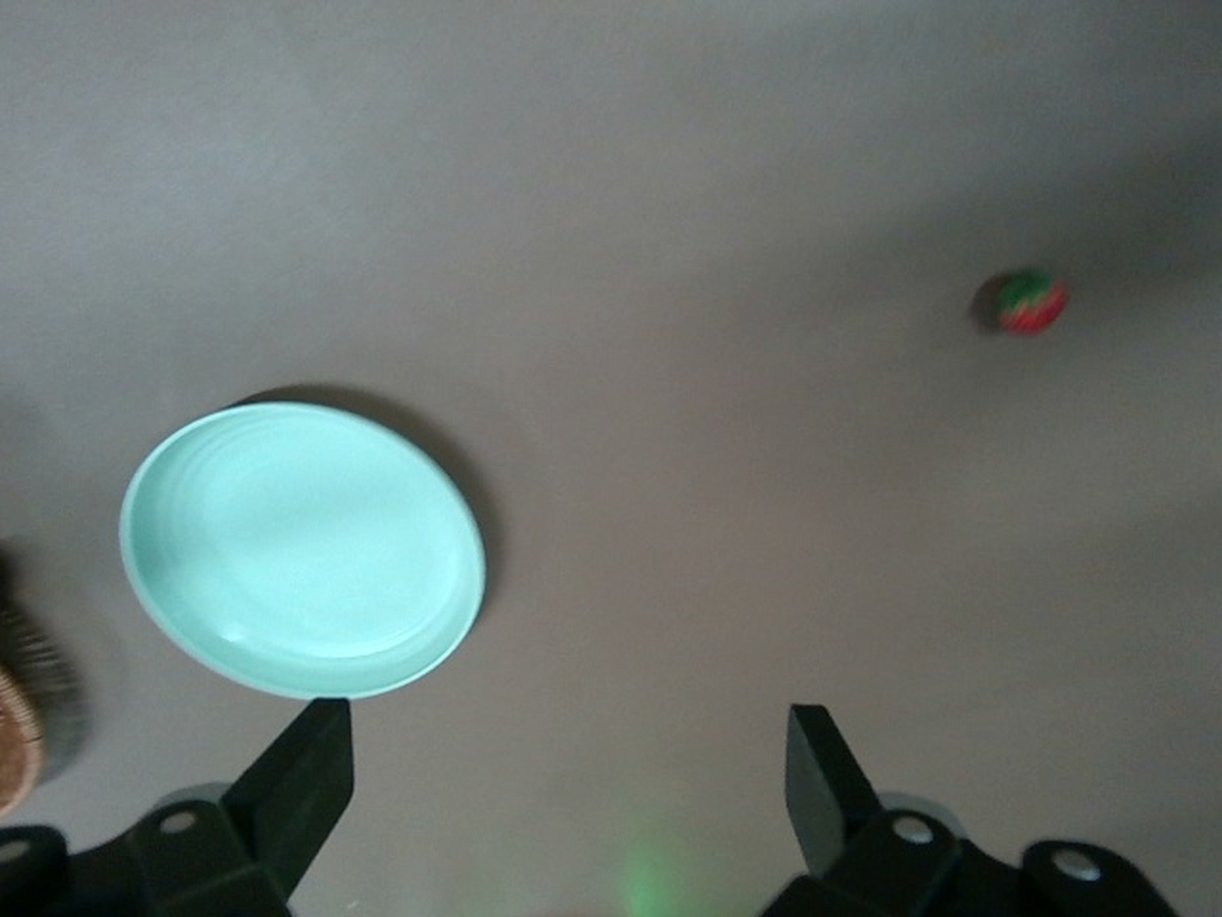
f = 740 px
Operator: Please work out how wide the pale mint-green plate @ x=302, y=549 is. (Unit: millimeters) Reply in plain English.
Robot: I'd put it at 198 mm.
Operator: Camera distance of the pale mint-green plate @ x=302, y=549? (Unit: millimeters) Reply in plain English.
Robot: The camera is 435 mm from the pale mint-green plate @ x=302, y=549.
